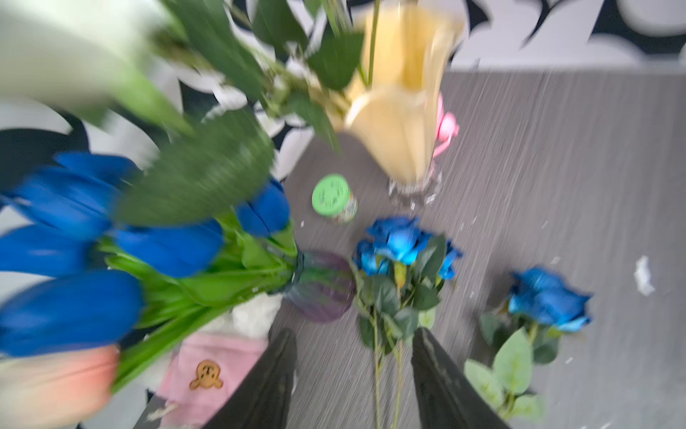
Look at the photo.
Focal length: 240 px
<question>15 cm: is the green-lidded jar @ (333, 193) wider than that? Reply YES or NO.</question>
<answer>NO</answer>
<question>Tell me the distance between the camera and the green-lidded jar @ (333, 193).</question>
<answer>39.9 cm</answer>
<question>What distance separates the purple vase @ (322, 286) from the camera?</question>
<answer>30.4 cm</answer>
